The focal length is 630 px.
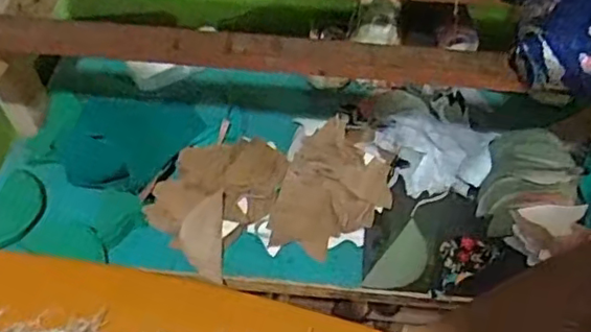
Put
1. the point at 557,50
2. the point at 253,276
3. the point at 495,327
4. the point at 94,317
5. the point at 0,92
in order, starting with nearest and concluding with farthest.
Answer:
the point at 495,327, the point at 557,50, the point at 94,317, the point at 253,276, the point at 0,92

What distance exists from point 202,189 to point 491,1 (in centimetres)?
43.2

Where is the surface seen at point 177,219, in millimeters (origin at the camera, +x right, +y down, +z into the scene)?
(-152, 70, 822)

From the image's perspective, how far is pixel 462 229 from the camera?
78.8 cm

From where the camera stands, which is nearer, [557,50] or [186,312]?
[557,50]

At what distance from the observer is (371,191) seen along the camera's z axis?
0.817 m

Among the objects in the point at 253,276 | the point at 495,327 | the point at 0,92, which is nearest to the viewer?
the point at 495,327

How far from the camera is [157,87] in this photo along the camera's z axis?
971mm

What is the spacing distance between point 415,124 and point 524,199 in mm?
183

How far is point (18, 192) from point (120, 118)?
0.164 metres

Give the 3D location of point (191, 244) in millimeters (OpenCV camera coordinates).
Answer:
(-128, 98, 786)

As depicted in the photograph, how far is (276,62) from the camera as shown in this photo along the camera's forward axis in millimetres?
681

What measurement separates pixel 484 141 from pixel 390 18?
23.3 cm

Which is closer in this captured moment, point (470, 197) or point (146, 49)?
point (146, 49)

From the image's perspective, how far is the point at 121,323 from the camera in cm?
65.0

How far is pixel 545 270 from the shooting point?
470 mm

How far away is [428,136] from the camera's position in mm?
854

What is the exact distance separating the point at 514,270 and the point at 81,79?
0.695 metres

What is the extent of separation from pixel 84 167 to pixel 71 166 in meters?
0.021

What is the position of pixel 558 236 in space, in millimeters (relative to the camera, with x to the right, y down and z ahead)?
(318, 85, 739)

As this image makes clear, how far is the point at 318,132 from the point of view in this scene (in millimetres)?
863

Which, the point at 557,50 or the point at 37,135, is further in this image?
the point at 37,135

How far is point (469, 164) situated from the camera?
0.813m
